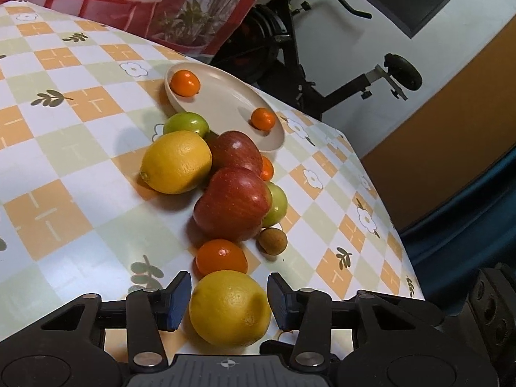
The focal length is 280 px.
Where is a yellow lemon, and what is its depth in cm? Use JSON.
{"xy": [230, 308], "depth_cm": 15.0}
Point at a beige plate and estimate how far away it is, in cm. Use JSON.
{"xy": [230, 100], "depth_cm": 41.0}
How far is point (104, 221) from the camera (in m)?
0.202
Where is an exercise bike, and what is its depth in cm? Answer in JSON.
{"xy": [289, 38], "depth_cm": 112.2}
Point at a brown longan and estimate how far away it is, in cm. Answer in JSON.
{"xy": [271, 240], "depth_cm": 26.5}
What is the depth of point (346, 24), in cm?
113.6
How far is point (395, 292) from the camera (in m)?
0.387
